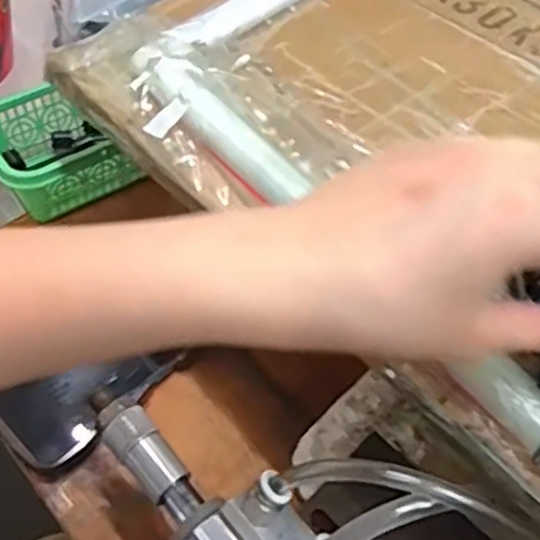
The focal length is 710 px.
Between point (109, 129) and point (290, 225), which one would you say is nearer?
point (290, 225)

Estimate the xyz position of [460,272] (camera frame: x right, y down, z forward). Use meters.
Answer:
(0.056, 0.000, 0.222)

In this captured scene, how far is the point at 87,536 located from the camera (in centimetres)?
37.9

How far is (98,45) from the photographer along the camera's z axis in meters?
0.412

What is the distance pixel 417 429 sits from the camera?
383mm

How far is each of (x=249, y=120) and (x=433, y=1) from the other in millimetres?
188

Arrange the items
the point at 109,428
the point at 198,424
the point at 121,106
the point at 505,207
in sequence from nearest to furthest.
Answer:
the point at 505,207 < the point at 109,428 < the point at 121,106 < the point at 198,424

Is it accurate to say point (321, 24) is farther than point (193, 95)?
Yes

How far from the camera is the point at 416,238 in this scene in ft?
0.721

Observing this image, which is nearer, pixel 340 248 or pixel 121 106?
pixel 340 248

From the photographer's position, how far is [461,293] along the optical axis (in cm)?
22.6

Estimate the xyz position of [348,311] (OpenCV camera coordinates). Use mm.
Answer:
(24, 12, 225)

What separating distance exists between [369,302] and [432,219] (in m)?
0.031

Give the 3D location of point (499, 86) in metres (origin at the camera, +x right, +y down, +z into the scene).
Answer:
(0.135, -0.110, 0.430)

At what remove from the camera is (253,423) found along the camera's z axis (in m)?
0.423

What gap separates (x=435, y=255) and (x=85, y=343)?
0.374 feet

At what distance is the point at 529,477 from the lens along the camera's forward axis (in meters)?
0.284

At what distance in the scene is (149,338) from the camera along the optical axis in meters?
0.232

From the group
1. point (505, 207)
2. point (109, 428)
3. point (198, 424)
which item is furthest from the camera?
point (198, 424)

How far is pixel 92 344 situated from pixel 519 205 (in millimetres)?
139

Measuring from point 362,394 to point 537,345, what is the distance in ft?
0.482

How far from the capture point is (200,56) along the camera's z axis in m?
0.395
